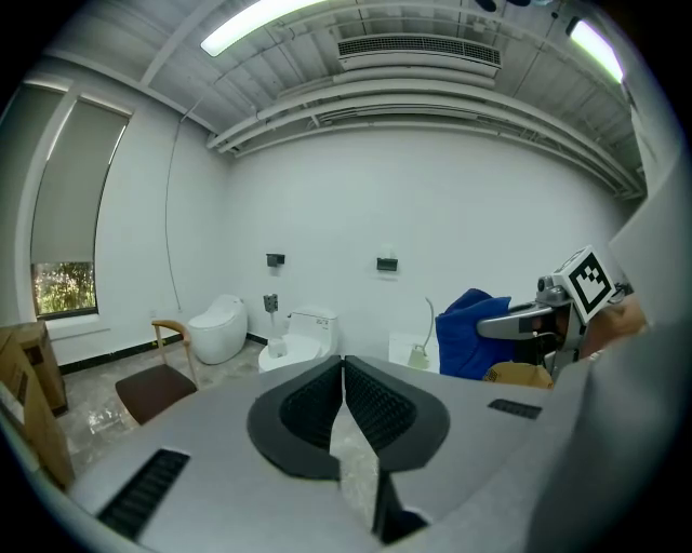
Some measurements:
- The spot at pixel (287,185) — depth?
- About 156.5 centimetres.
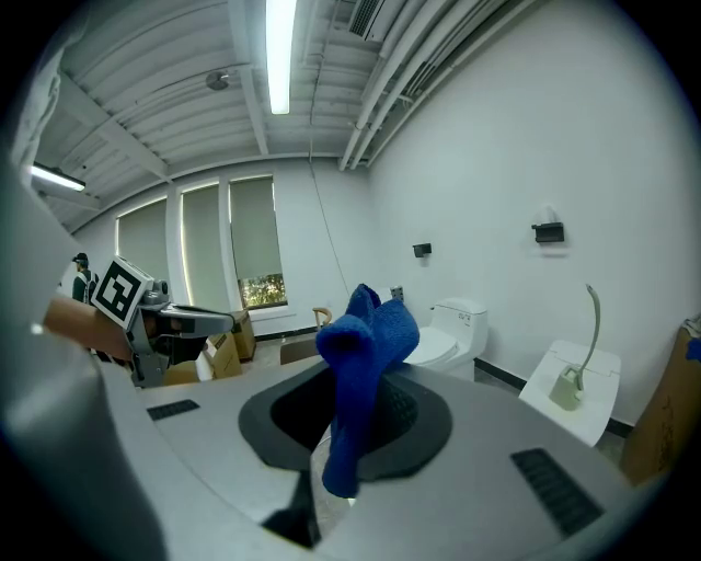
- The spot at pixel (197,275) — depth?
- About 194.6 centimetres.
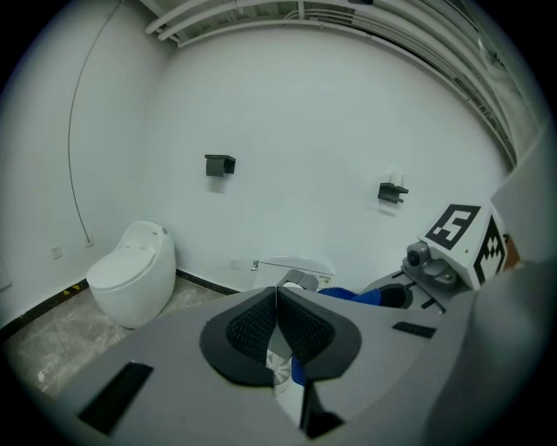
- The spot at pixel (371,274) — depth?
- About 82.1 centimetres.
